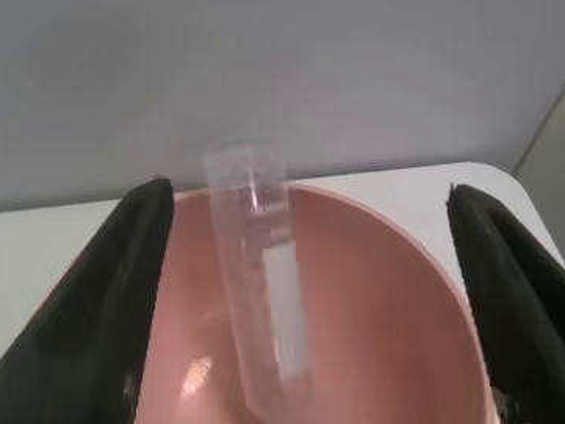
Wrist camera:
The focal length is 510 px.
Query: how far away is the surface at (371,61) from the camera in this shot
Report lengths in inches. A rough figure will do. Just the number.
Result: 10
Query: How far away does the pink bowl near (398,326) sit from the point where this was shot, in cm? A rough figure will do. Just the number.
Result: 20
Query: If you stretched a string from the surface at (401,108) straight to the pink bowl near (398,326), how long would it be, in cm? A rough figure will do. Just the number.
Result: 12
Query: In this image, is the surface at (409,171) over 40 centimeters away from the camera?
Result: No.
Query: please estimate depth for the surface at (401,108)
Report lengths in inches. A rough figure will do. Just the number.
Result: 11
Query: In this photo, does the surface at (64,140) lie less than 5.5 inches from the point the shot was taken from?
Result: No.
